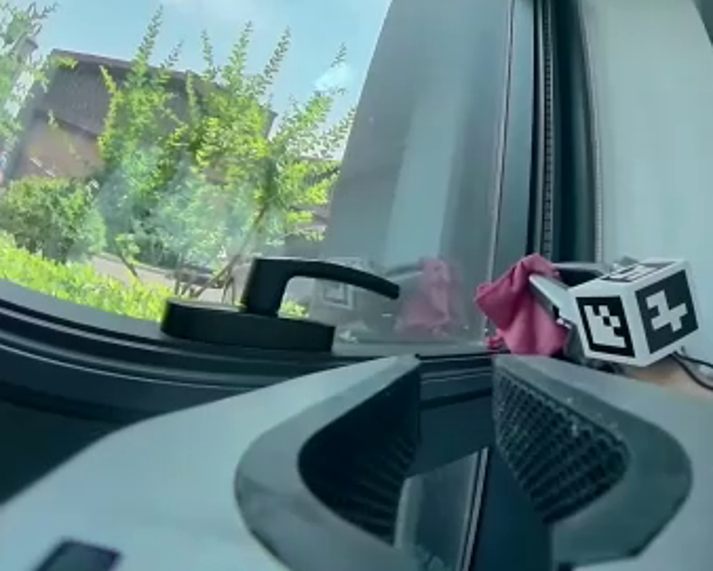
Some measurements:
What's the distance from my viewpoint to the surface at column 199, row 38?
Answer:
approximately 224 mm
Can you see whether the surface at column 446, row 211 or the surface at column 509, row 321 is farther from the camera?
Answer:
the surface at column 446, row 211
How far does the surface at column 214, row 344 lie from the point of view of this shot?
Answer:
approximately 207 mm
